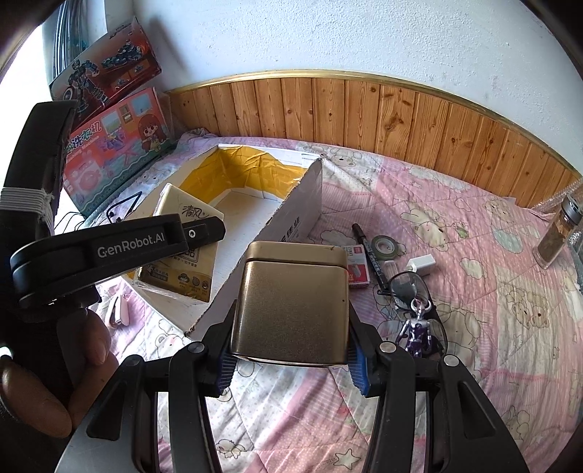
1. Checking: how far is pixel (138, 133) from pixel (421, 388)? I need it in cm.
approx. 95.7 cm
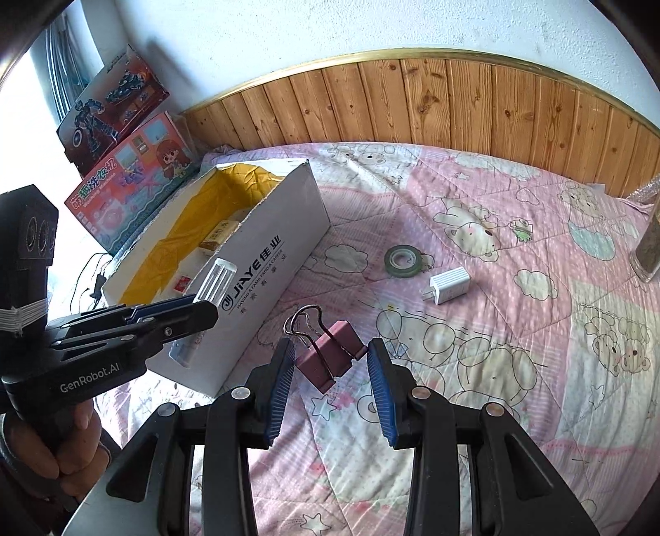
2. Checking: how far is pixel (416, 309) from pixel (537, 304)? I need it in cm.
approx. 15.6 cm
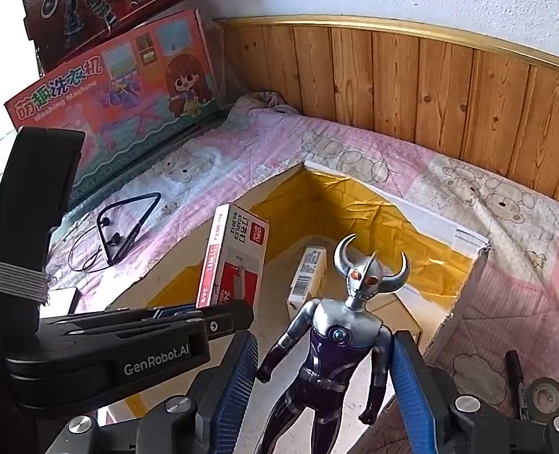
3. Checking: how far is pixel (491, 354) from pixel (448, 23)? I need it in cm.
approx. 46.8 cm
